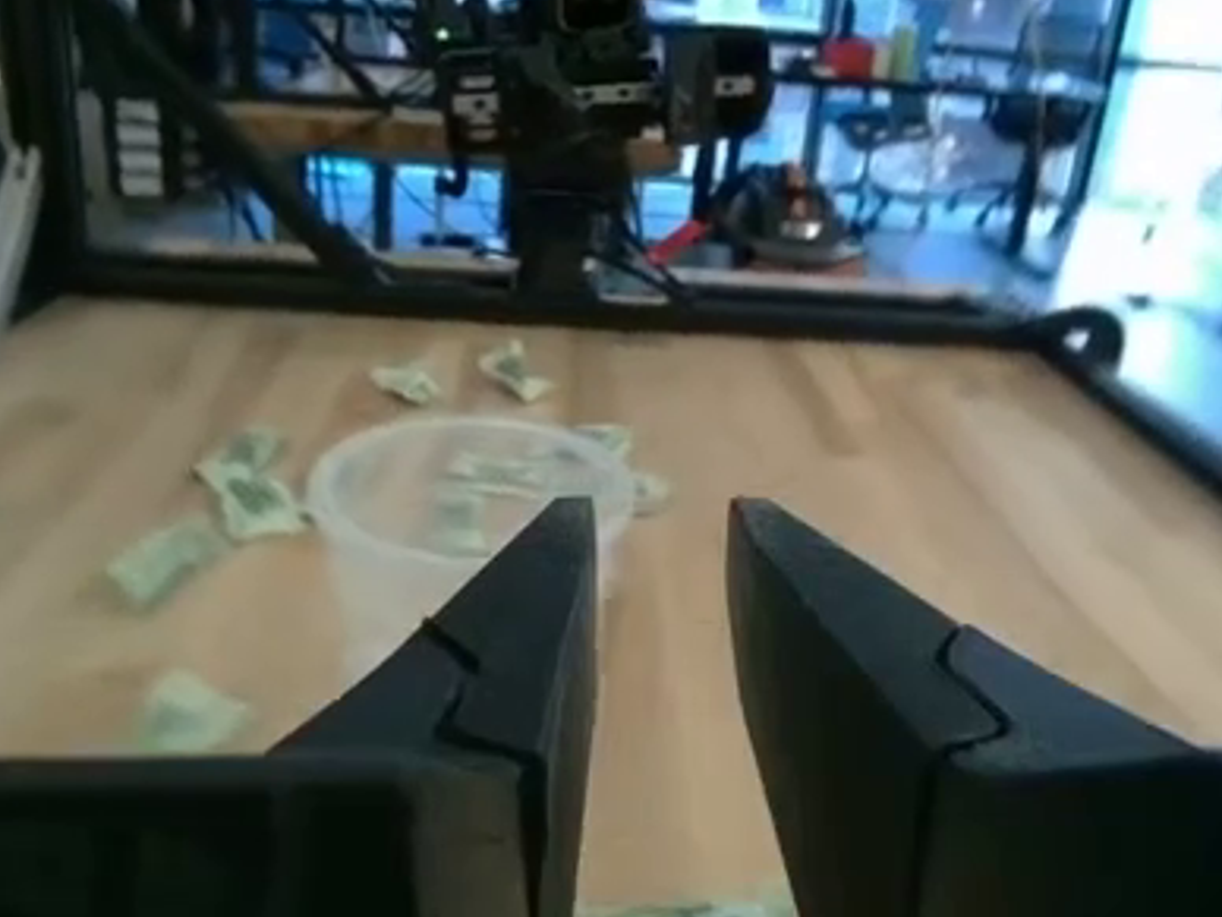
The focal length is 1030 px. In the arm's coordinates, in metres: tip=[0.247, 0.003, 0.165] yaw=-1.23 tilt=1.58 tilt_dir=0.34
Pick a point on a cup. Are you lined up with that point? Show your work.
Cup: pixel (423, 499)
Going straight down, the gripper lands: below the image
Gap right in the image ≈ -0.070 m
Gap up in the image ≈ 0.240 m
Image right, in the arm's axes = (cos(yaw), sin(yaw)) = (cos(-1.23), sin(-1.23)) = (0.334, -0.942)
Image up, in the arm's axes = (-sin(yaw), cos(yaw)) = (0.942, 0.334)
Move = gap right × image right + gap up × image up = -0.070 × (0.334, -0.942) + 0.240 × (0.942, 0.334) = (0.203, 0.146) m
New position = tip + move = (0.247, 0.003) + (0.203, 0.146) = (0.450, 0.149) m
Distance to move = √(0.203² + 0.146²) = 0.250 m
Lined up (within 0.02 m)? 0.250 ≥ 0.02, so no
